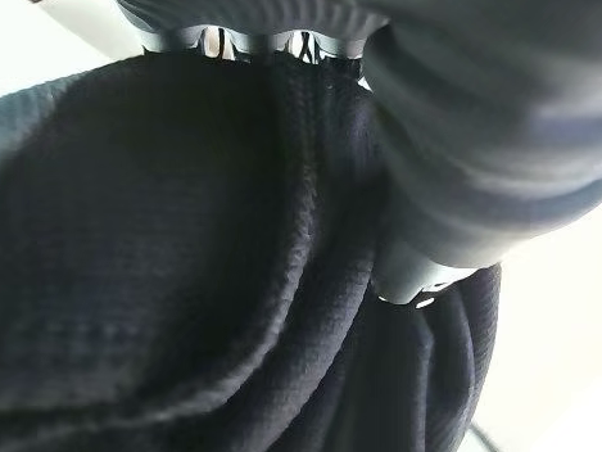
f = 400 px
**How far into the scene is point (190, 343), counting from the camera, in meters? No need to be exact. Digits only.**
0.06

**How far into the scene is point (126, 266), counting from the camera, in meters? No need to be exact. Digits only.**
0.06

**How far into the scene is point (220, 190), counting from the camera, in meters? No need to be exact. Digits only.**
0.07

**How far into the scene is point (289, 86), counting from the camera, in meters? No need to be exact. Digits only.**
0.09

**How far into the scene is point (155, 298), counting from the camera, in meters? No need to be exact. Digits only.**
0.06

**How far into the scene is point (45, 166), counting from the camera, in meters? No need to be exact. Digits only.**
0.07

